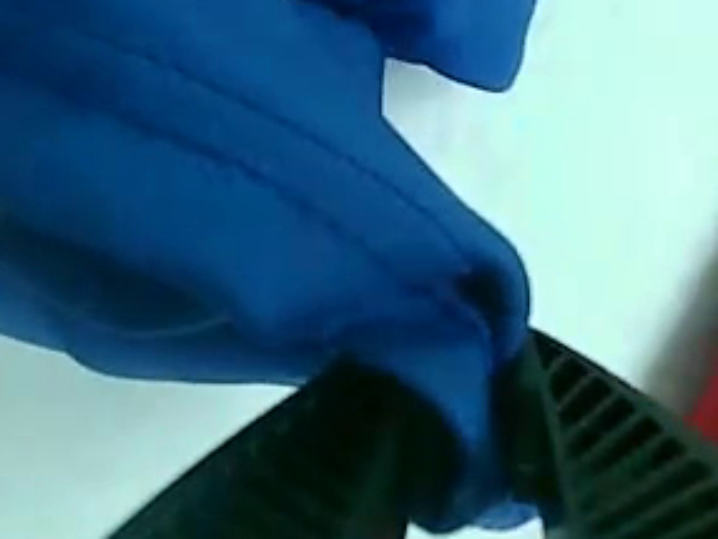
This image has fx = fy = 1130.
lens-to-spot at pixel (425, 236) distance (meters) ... 0.120
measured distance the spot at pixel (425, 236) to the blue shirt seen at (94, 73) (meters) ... 0.037
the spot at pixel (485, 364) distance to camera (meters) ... 0.126
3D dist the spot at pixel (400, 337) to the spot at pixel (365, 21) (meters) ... 0.060
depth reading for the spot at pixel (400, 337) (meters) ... 0.123
